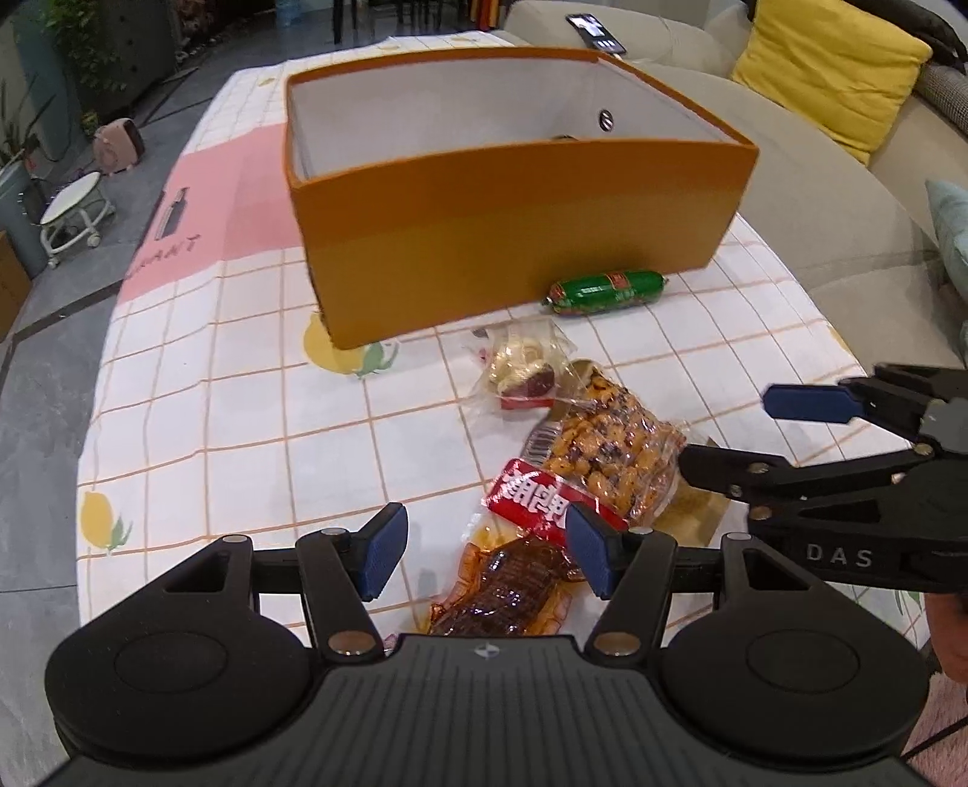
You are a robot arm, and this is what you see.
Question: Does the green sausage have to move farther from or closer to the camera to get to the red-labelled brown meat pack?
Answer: closer

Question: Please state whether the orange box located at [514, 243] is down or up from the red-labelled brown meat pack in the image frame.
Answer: up

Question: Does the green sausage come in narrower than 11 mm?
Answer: nope

